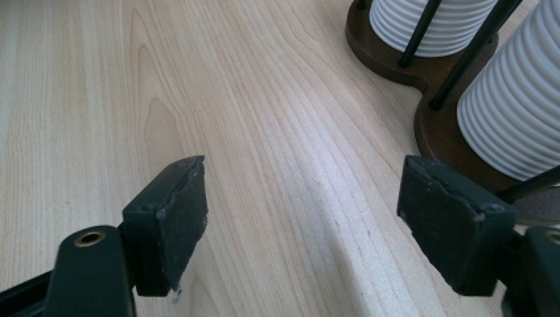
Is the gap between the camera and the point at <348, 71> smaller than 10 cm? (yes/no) No
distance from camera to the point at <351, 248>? 15.1 cm
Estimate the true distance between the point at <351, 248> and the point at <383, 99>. 10.3 cm
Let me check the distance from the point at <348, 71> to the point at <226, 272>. 15.6 cm
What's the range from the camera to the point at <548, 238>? 6.0 cm
